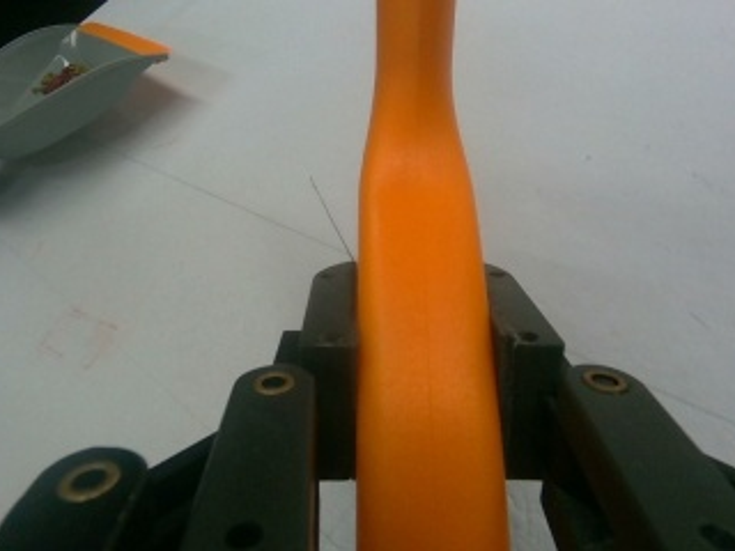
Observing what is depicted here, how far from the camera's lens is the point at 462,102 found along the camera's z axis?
254 millimetres

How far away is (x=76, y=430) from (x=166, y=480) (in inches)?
7.46

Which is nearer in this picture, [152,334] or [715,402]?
[715,402]

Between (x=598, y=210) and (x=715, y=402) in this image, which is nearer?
(x=715, y=402)

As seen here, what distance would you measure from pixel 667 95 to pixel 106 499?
246 mm

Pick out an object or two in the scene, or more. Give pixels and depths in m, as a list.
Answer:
- orange handle (426, 301): 0.085 m

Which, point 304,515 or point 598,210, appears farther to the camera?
point 598,210

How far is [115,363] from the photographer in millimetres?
231

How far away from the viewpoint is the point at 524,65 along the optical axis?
0.834ft

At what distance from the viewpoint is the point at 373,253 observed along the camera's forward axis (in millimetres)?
91

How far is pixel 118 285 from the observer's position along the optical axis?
0.860 feet

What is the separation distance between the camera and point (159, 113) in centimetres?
35.1

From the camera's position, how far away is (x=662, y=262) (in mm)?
174

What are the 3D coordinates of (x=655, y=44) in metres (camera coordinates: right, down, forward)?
(0.134, -0.108, 0.232)

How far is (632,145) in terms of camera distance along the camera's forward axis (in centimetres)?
20.5

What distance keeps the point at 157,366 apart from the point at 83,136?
23.8 centimetres

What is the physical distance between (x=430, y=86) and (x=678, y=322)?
118 millimetres

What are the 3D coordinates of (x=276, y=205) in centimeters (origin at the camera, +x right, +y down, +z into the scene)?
(-4.7, -3.6, 25.7)
